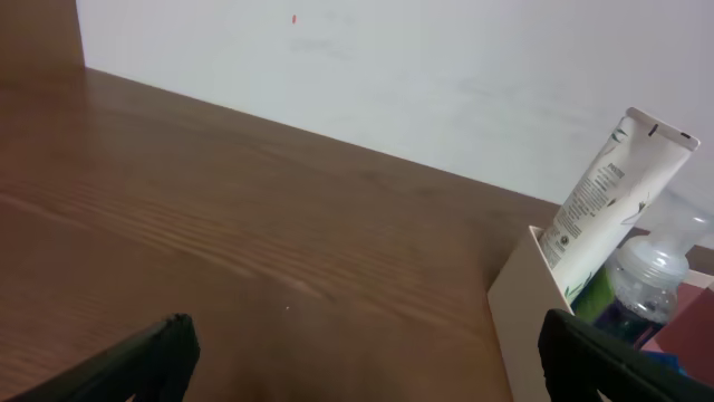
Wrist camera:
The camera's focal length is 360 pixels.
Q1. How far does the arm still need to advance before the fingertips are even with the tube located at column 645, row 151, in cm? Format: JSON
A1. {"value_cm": 16.8}

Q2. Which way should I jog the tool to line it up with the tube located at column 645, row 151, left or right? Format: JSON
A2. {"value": "right"}

